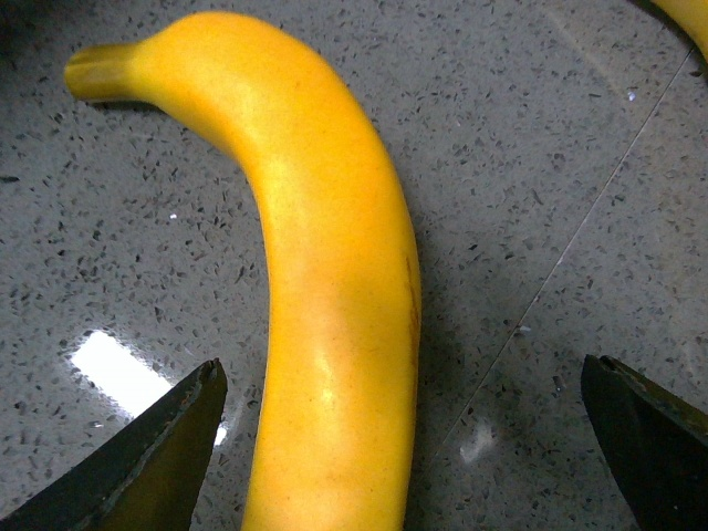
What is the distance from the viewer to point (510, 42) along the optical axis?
0.158 meters

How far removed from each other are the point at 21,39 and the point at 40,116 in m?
0.033

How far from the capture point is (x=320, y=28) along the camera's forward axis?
158 millimetres

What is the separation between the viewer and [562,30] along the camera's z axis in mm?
161

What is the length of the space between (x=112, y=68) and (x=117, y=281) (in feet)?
0.209

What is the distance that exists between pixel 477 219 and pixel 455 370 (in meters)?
0.047

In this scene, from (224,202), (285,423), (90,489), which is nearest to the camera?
(90,489)

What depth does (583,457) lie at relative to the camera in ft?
0.395

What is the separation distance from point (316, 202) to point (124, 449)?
6.0 cm

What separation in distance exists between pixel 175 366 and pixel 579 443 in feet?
0.377

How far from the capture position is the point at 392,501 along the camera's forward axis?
0.088 m

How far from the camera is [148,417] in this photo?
78 mm

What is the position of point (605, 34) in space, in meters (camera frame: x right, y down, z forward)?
(0.092, -0.087, 0.161)

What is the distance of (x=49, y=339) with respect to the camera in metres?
0.124

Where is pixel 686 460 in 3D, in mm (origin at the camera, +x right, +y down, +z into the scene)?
(54, 31, 71)

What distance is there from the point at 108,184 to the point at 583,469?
0.535 feet

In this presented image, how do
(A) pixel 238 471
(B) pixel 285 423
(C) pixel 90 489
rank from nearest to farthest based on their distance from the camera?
(C) pixel 90 489 → (B) pixel 285 423 → (A) pixel 238 471

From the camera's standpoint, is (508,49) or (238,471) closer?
(238,471)

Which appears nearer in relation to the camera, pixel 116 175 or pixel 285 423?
pixel 285 423

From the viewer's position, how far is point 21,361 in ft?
0.402

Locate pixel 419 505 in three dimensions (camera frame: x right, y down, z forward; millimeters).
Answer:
(17, 62, 116)

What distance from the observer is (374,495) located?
0.087 meters
